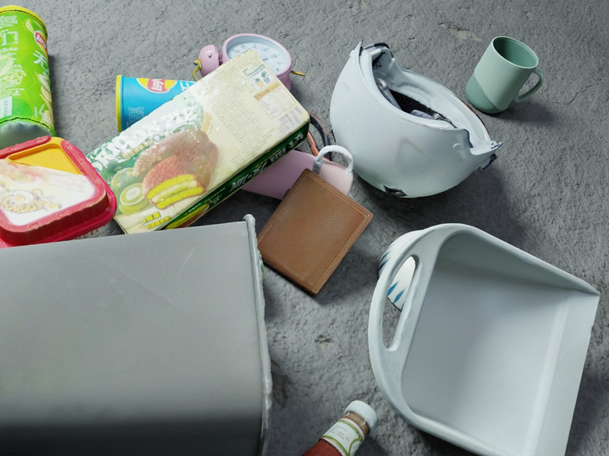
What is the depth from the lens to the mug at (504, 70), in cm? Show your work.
Edge pixels: (525, 44), (483, 112)
Actual size parallel to the image plane: about 13.6 cm
Size in the image = sqrt((525 - 483)^2 + (112 - 44)^2) = 80 px
Focal length: about 580 px
Distance from the camera = focal length * actual size / size in the image = 580 * 13.6 / 80 = 98.6 cm
